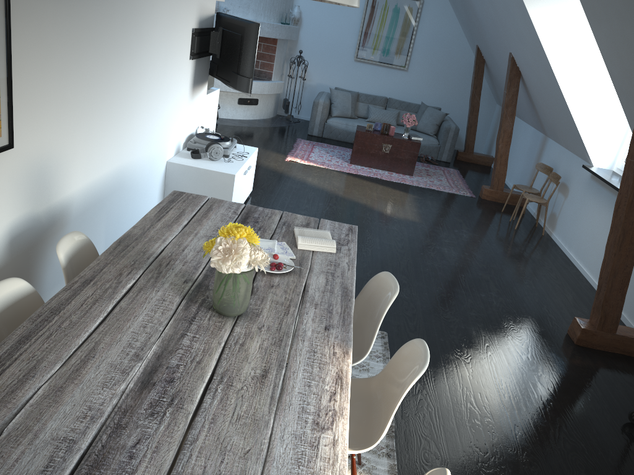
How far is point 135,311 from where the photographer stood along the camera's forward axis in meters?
2.04

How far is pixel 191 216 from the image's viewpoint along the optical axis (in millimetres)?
2978

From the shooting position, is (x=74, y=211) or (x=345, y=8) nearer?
(x=74, y=211)

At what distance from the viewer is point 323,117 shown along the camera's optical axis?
8.99 meters

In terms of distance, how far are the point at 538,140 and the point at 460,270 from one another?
3.40m

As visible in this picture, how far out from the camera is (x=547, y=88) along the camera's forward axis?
593cm

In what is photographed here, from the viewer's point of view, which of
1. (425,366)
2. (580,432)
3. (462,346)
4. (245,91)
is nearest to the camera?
(425,366)

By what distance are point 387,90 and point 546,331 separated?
674 cm

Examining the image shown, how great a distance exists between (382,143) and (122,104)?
469cm

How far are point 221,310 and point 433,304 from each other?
2.53m

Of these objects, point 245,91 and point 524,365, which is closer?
point 524,365

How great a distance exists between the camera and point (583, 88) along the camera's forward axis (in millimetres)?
5421

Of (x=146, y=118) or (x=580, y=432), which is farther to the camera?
(x=146, y=118)

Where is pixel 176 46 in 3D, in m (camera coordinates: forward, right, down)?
(4.39, -1.12, -1.53)

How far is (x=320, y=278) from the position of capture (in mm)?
2563

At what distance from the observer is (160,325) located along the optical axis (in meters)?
1.99

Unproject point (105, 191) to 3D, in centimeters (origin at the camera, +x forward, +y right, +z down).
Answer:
(358, -138, -30)

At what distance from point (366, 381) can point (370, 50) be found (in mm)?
8346

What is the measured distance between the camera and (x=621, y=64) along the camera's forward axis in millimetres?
3707

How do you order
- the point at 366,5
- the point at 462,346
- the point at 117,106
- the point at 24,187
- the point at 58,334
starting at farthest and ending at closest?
the point at 366,5
the point at 462,346
the point at 117,106
the point at 24,187
the point at 58,334

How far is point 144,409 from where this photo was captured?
62.4 inches

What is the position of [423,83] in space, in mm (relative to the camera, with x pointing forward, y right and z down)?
(9898, 1925, -2785)

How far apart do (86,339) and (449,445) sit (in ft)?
6.25
